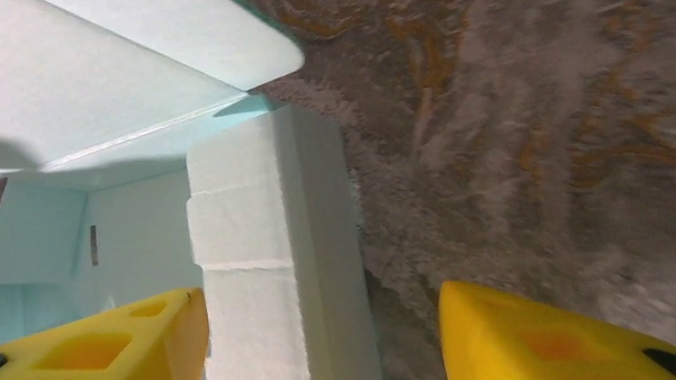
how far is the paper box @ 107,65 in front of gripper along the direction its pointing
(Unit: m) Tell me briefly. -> 0.02 m forward.
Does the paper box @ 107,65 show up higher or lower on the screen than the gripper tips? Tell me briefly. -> The paper box @ 107,65 is higher in the image.
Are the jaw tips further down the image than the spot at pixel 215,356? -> No.
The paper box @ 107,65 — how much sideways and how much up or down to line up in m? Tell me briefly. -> That's 0.05 m left and 0.05 m up.
